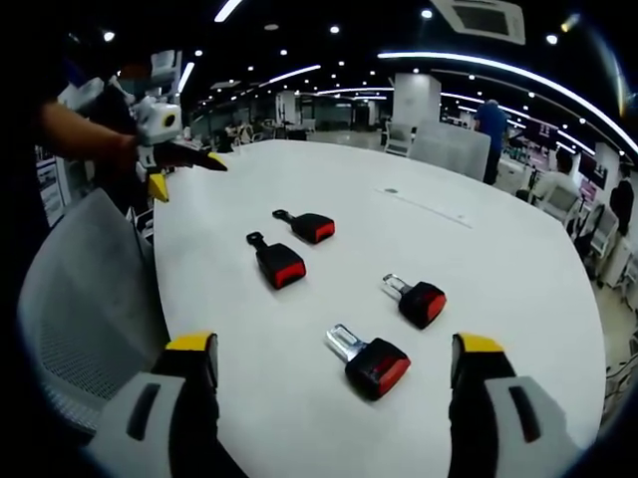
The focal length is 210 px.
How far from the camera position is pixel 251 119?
5.25 m

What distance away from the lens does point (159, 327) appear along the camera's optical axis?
0.669ft

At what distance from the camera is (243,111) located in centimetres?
547.2

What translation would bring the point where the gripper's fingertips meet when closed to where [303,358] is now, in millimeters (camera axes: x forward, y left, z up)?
(61, 26, -52)

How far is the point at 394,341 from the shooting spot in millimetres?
201

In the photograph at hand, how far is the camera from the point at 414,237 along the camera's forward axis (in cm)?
36.8

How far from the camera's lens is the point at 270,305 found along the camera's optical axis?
244mm

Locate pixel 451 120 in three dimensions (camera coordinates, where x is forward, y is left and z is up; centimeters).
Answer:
(474.7, -379.6, 374.5)

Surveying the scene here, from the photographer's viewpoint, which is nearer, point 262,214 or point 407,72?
point 262,214

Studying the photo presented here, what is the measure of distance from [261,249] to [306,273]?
74 mm

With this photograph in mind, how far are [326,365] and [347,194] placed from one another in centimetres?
44.2

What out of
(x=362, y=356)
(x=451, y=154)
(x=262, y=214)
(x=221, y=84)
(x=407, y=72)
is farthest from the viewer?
(x=221, y=84)

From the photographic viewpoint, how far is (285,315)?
232 mm

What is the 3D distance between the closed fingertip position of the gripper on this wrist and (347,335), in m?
0.09

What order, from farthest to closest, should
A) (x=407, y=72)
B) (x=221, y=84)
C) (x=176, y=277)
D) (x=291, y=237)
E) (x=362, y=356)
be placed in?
(x=221, y=84)
(x=407, y=72)
(x=291, y=237)
(x=176, y=277)
(x=362, y=356)

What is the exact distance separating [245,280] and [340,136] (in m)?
5.98

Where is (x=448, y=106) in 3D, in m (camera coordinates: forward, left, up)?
(4.752, -3.861, 4.376)

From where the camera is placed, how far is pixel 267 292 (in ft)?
0.85

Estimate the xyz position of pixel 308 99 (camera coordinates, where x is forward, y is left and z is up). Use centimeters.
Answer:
(554.3, 55.6, 462.9)

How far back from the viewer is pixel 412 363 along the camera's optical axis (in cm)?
17.5

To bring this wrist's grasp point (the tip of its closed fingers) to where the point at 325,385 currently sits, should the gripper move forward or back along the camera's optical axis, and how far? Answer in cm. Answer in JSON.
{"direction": "forward", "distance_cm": 3.6}

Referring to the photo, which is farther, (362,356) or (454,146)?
(454,146)

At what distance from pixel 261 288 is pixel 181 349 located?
7.45 inches

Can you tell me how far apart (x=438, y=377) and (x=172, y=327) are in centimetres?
30.9

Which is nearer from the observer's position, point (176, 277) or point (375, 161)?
point (176, 277)

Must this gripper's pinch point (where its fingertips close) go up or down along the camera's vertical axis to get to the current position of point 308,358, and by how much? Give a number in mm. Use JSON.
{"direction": "down", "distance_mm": 51}

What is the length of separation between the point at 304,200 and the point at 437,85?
6189mm
